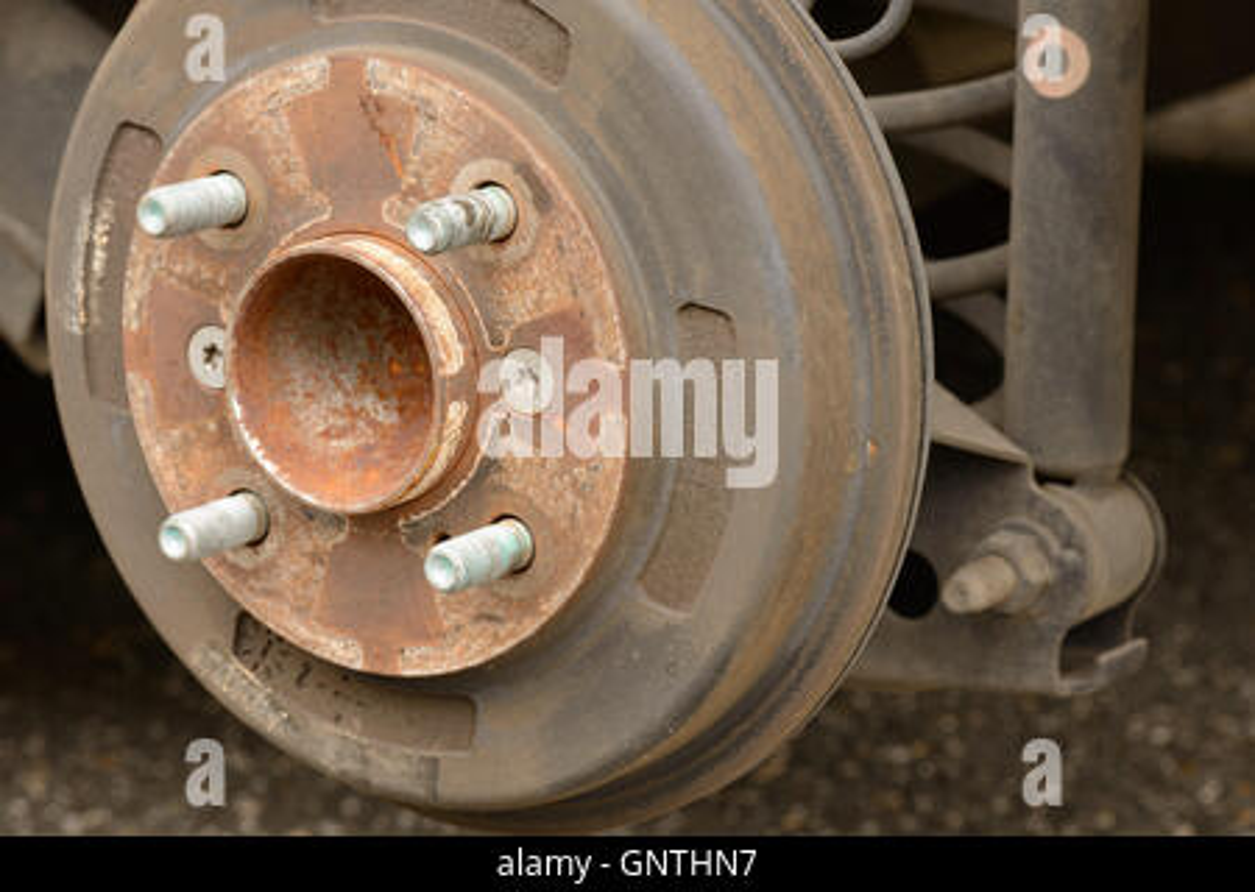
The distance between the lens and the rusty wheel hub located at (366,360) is 71.9 cm.
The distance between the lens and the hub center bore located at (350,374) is 71.8 cm.
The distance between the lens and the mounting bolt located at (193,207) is 70.2 cm.
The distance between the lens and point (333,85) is 70.4 cm.
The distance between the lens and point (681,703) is 70.5 cm.
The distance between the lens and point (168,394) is 73.7 cm.
